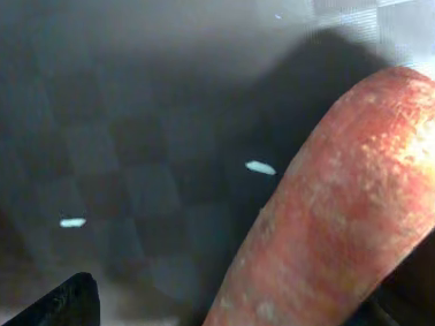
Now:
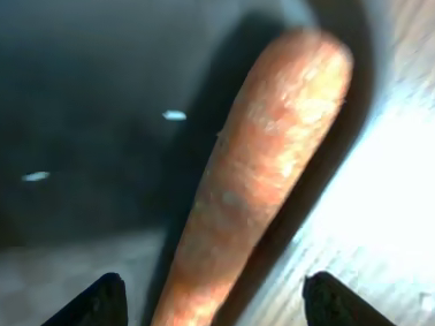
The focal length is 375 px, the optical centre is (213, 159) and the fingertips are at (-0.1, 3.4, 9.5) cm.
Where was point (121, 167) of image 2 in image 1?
[181, 224]
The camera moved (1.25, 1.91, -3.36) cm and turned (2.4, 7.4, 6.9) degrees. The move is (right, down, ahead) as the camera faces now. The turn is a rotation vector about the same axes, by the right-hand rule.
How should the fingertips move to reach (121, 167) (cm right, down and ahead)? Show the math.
Match in image 1: (181, 224)
Lens distortion: small
With the camera's turn undone = (181, 224) rotated by (-2.4, -7.4, -6.9) degrees = (140, 248)
Parallax in y = 248 − 167 = 81 px
Pixels from centre = 248 − 159 = 89 px
Depth = (focal length × move down − pixels from centre × move ahead) ÷ parallax = (375 × 1.91 − 89 × (-3.36)) ÷ 81 = (716.25 − (-299.04)) ÷ 81 = 1015.29 ÷ 81 = 12.5 cm
Right of the camera = (x − centre x) × depth ÷ focal length = (121 − 213) × 12.5 ÷ 375 = -3.1 cm
Down from the camera = (y − centre y) × depth ÷ focal length = (167 − 159) × 12.5 ÷ 375 = 0.3 cm
From the fingertips = (right, down, depth) − fingertips = (-3.1, 0.3, 12.5) − (-0.1, 3.4, 9.5) = (-3.0, -3.1, 3.0) cm
Between the fingers? no
